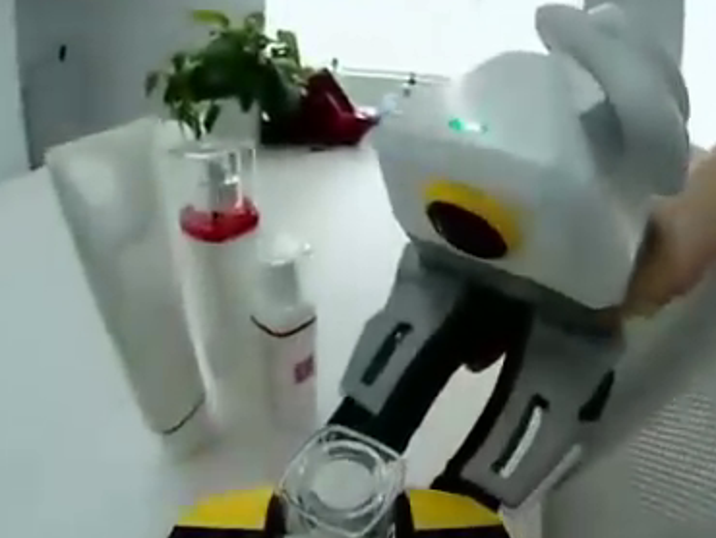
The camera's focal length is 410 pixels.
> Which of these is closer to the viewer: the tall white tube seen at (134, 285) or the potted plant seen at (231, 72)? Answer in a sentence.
In the comparison between the tall white tube seen at (134, 285) and the potted plant seen at (231, 72), the closer to the camera is the tall white tube.
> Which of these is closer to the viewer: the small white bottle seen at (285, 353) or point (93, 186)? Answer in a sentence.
In the comparison between the small white bottle seen at (285, 353) and point (93, 186), the closer to the camera is point (93, 186).
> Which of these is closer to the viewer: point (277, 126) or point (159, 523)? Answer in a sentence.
In the comparison between point (277, 126) and point (159, 523), the closer to the camera is point (159, 523).
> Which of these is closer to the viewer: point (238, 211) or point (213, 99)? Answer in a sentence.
In the comparison between point (238, 211) and point (213, 99), the closer to the camera is point (238, 211).
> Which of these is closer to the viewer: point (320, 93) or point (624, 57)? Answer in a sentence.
In the comparison between point (320, 93) and point (624, 57), the closer to the camera is point (624, 57).
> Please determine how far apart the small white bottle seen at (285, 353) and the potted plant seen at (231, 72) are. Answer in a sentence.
The real-world distance between the small white bottle seen at (285, 353) and the potted plant seen at (231, 72) is approximately 76 centimetres.
